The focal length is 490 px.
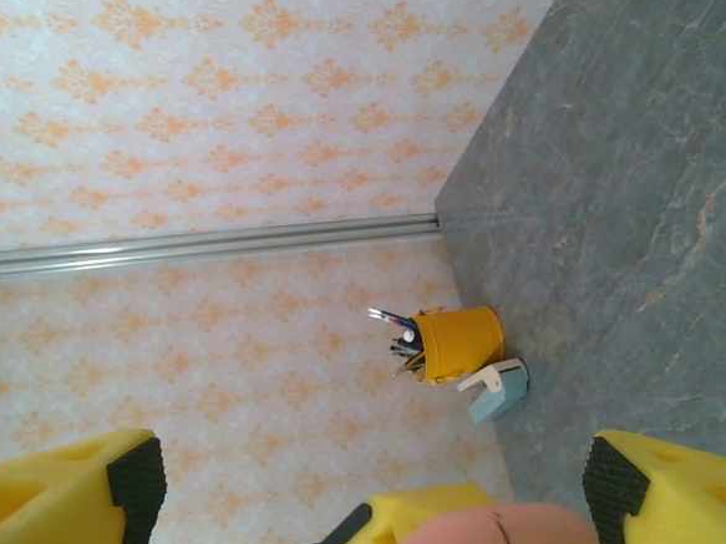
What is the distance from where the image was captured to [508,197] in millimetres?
615

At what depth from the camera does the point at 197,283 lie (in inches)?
31.95

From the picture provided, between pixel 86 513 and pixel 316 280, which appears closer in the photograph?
pixel 86 513

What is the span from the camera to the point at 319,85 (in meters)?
0.545

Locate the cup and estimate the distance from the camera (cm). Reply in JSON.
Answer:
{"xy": [462, 342], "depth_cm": 65.4}

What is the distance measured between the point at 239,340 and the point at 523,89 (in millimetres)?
553

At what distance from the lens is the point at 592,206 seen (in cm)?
46.7

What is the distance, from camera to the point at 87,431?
2.305 feet

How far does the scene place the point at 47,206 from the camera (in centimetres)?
66.5

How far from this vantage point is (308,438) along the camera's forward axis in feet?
2.458

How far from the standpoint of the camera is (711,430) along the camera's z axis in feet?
1.203

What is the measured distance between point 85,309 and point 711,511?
85.3cm

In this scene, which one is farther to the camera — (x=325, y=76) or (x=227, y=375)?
(x=227, y=375)

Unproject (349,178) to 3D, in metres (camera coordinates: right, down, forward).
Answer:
(-0.021, -0.143, 0.744)

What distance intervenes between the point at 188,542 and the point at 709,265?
700mm

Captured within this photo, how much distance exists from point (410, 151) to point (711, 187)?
41.8cm

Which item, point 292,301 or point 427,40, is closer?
point 427,40

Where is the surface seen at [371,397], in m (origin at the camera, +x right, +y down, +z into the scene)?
(0.014, 0.204, 0.790)
